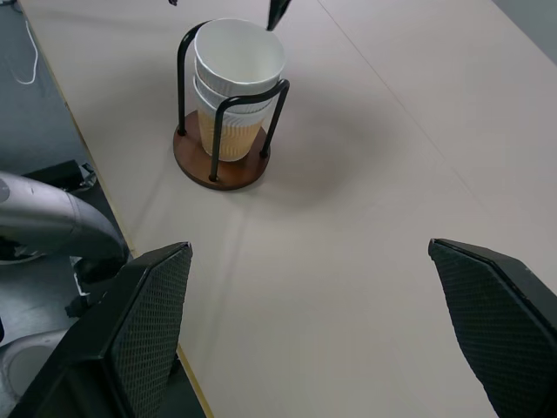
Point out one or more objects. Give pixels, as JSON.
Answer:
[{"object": "wire cup holder", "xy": [221, 165]}]

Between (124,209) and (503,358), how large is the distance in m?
0.322

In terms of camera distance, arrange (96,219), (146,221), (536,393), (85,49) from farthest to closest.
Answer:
(96,219) > (85,49) > (146,221) > (536,393)

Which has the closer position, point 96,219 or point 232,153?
point 232,153

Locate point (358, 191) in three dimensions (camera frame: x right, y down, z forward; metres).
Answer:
(0.099, -0.020, 0.407)

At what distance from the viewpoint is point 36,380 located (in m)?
0.054

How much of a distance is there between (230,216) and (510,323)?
0.300m

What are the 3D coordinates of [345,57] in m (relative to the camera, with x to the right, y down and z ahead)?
(0.103, -0.221, 0.501)

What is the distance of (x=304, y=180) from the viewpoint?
0.394 meters

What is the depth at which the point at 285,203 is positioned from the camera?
1.233ft

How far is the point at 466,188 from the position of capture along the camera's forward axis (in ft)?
1.496

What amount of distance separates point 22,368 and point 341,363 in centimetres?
33.4

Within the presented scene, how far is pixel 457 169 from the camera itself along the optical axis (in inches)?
18.36

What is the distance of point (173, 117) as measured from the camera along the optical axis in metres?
0.387

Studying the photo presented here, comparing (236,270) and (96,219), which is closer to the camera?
(236,270)

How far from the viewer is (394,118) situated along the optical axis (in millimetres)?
475

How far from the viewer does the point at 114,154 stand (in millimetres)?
350

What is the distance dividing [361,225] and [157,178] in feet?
0.741
